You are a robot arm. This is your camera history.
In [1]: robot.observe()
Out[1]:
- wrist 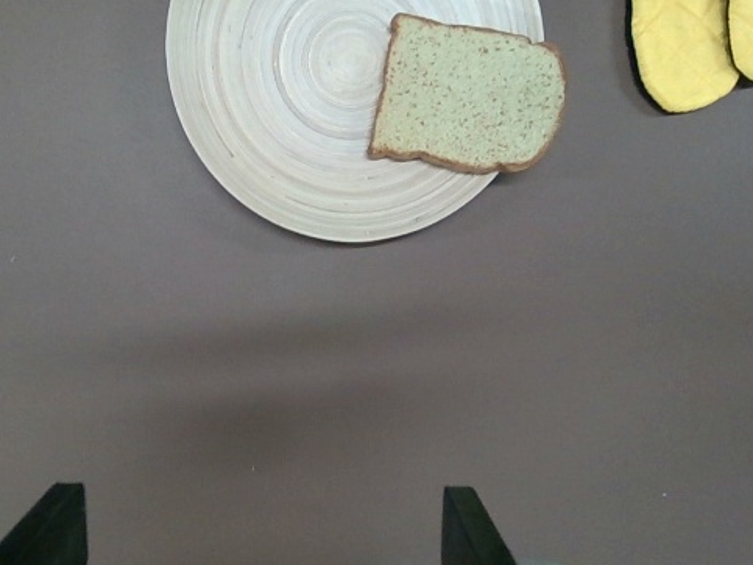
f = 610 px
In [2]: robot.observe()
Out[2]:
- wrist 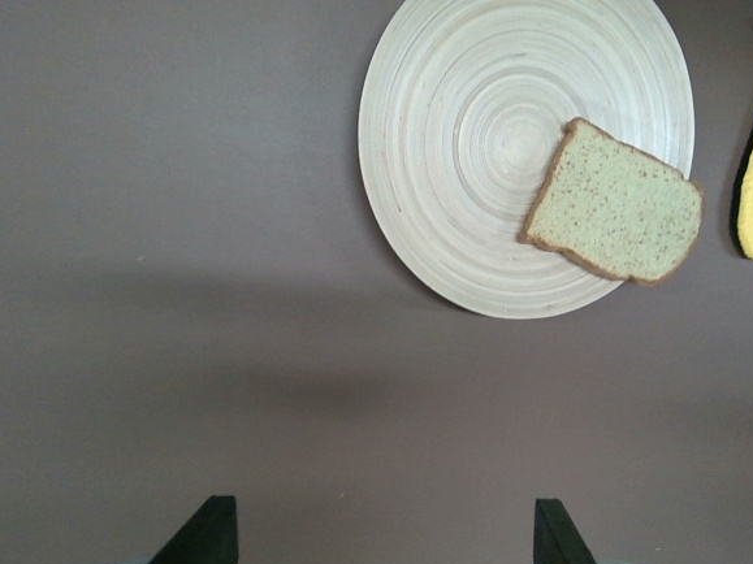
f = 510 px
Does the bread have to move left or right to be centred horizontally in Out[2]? left
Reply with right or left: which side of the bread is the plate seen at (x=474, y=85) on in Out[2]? left
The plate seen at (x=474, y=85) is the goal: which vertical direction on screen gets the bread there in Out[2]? up
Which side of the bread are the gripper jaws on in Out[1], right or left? left
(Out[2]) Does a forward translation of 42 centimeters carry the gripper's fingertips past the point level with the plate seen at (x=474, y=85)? yes
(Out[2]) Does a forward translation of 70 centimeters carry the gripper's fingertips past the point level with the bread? yes
